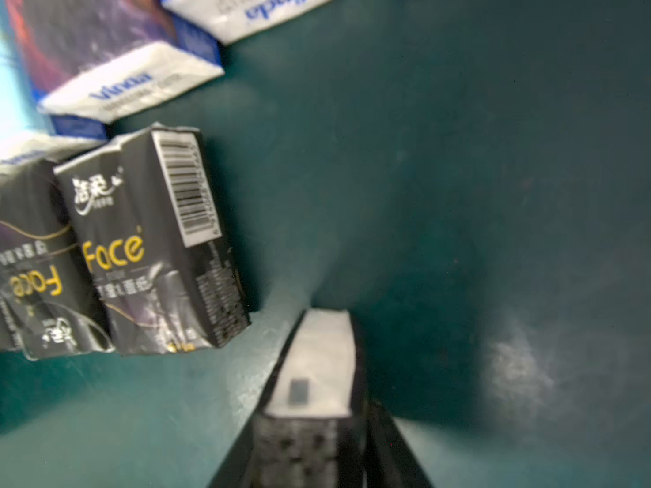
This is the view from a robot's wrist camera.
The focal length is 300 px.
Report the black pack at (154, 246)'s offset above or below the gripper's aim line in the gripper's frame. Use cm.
up by 5.1
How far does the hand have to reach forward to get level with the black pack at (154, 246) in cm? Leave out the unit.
1.5
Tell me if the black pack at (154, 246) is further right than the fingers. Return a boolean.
False
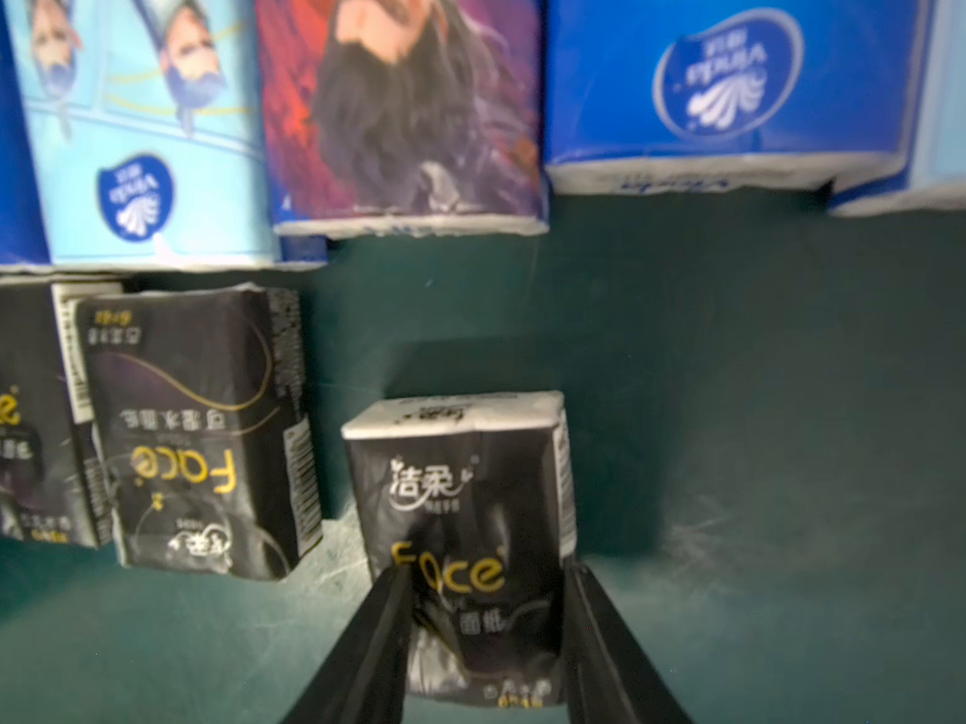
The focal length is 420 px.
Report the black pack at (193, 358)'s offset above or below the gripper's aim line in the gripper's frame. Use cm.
up by 4.8
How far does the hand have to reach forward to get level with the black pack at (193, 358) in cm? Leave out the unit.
1.7
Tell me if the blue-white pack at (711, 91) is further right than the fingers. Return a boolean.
True
